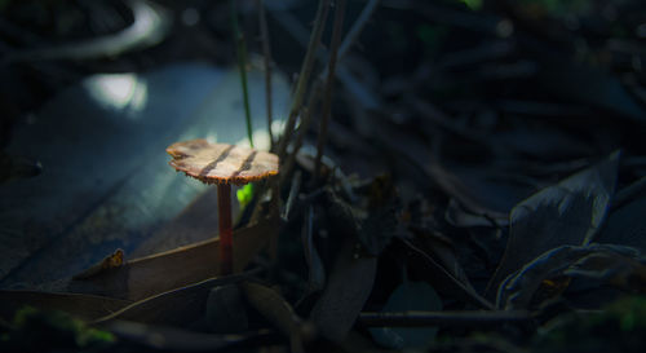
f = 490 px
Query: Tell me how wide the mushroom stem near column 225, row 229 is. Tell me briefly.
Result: Around 3 millimetres, I'd say.
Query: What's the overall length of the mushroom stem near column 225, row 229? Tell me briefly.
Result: Roughly 26 millimetres.
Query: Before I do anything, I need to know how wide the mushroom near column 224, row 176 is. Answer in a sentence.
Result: I'd estimate 28 millimetres.
